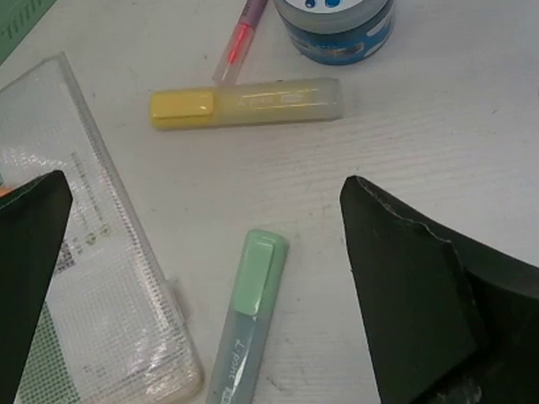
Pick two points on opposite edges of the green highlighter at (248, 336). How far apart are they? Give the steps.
Real size: about 2.4 cm
Edges: (223, 331), (265, 341)
Size in pixels = sqrt((265 - 223)^2 + (341 - 331)^2) = 43 px
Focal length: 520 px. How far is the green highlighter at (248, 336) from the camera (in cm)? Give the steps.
Distance from the camera = focal length * real size / size in pixels = 520 * 2.4 / 43 = 29.0 cm
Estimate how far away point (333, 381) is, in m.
0.269
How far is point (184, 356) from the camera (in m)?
0.291
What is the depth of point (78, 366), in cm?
30.8
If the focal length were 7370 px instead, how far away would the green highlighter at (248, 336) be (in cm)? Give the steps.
Distance from the camera = focal length * real size / size in pixels = 7370 * 2.4 / 43 = 411.3 cm
